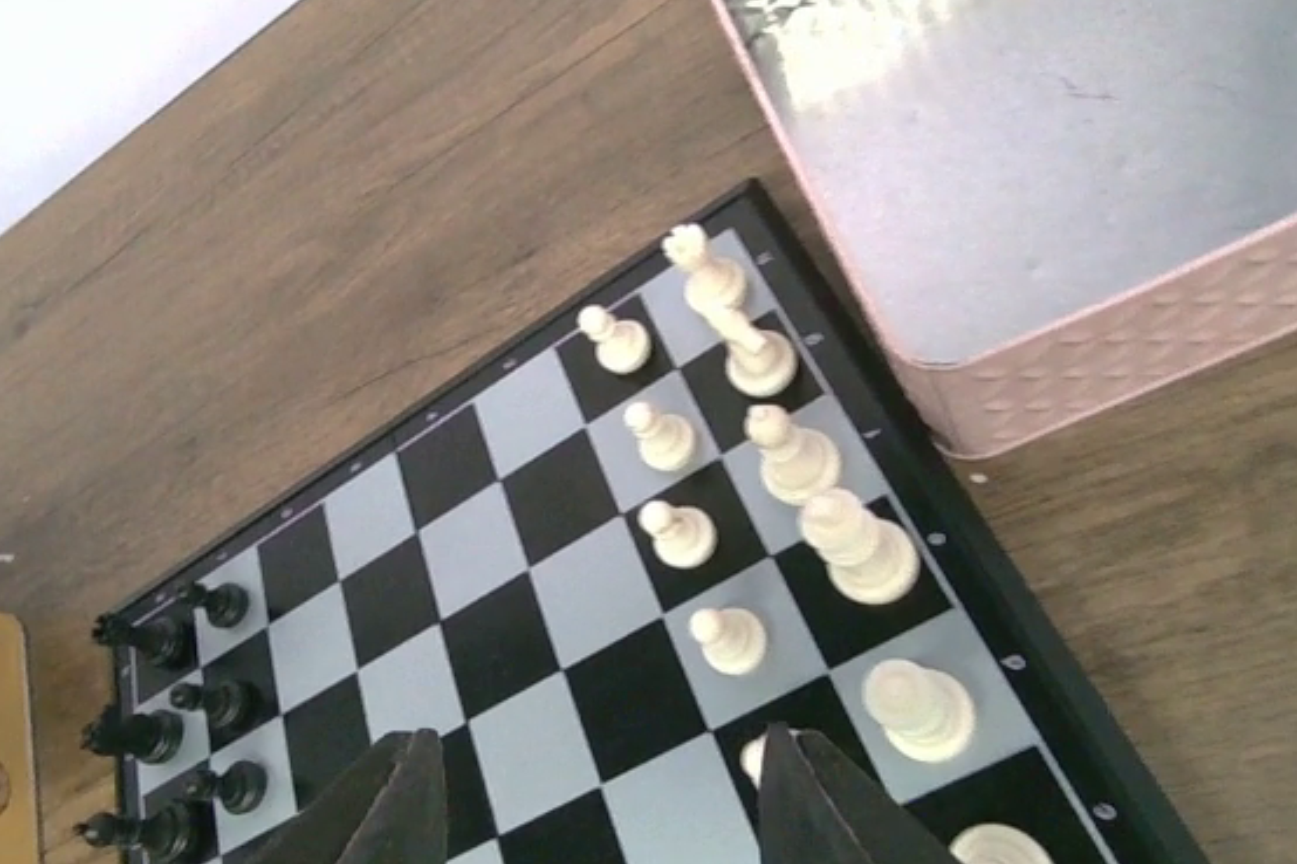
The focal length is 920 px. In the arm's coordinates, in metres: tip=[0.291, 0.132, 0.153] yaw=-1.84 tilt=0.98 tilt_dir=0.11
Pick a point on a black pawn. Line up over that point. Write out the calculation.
Black pawn: at (239, 787)
Going straight down, the gripper lands at: (898, 844)
Error right in the image ≈ -0.183 m
Error up in the image ≈ 0.018 m
Image right, in the arm's axes = (cos(yaw), sin(yaw)) = (cos(-1.84), sin(-1.84)) = (-0.266, -0.964)
Image up, in the arm's axes = (-sin(yaw), cos(yaw)) = (0.964, -0.266)
Move = error right × image right + error up × image up = -0.183 × (-0.266, -0.964) + 0.018 × (0.964, -0.266) = (0.066, 0.172) m
Goal = tip + move = (0.291, 0.132) + (0.066, 0.172) = (0.357, 0.304) m
Distance to move = √(0.066² + 0.172²) = 0.184 m
Lined up to begin with (within 0.02 m)? 0.184 ≥ 0.02, so no
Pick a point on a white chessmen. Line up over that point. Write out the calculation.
White chessmen: at (801, 460)
Going straight down, the gripper lands at: (898, 844)
Error right in the image ≈ -0.003 m
Error up in the image ≈ 0.083 m
Image right, in the arm's axes = (cos(yaw), sin(yaw)) = (cos(-1.84), sin(-1.84)) = (-0.266, -0.964)
Image up, in the arm's axes = (-sin(yaw), cos(yaw)) = (0.964, -0.266)
Move = error right × image right + error up × image up = -0.003 × (-0.266, -0.964) + 0.083 × (0.964, -0.266) = (0.081, -0.019) m
Goal = tip + move = (0.291, 0.132) + (0.081, -0.019) = (0.372, 0.113) m
Distance to move = √(0.081² + (-0.019)²) = 0.083 m
Lined up to begin with (within 0.02 m)? 0.083 ≥ 0.02, so no
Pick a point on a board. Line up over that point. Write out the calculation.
Board: at (462, 579)
Going straight down, the gripper lands at: (898, 844)
Error right in the image ≈ -0.111 m
Error up in the image ≈ 0.074 m
Image right, in the arm's axes = (cos(yaw), sin(yaw)) = (cos(-1.84), sin(-1.84)) = (-0.266, -0.964)
Image up, in the arm's axes = (-sin(yaw), cos(yaw)) = (0.964, -0.266)
Move = error right × image right + error up × image up = -0.111 × (-0.266, -0.964) + 0.074 × (0.964, -0.266) = (0.101, 0.087) m
Goal = tip + move = (0.291, 0.132) + (0.101, 0.087) = (0.392, 0.219) m
Distance to move = √(0.101² + 0.087²) = 0.133 m
Lined up to begin with (within 0.02 m)? 0.133 ≥ 0.02, so no
